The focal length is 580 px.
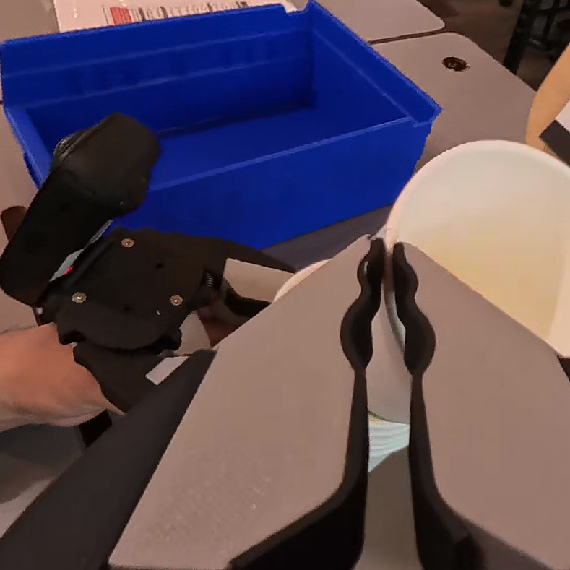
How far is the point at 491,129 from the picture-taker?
24.95 inches

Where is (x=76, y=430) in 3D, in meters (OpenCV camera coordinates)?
(-0.124, 0.093, 0.393)

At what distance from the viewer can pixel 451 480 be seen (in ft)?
0.231

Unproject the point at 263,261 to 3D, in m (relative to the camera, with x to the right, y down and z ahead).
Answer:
(-0.008, -0.012, 0.332)

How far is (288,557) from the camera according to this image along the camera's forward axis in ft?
0.219

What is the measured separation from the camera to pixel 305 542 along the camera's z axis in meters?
0.067

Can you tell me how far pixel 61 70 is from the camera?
0.533 metres

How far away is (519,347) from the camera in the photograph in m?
0.091

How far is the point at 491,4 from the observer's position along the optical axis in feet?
8.780

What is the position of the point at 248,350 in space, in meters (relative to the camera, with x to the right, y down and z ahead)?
(-0.005, 0.011, 0.098)

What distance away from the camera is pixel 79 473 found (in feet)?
0.262

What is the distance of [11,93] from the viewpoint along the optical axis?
20.80 inches
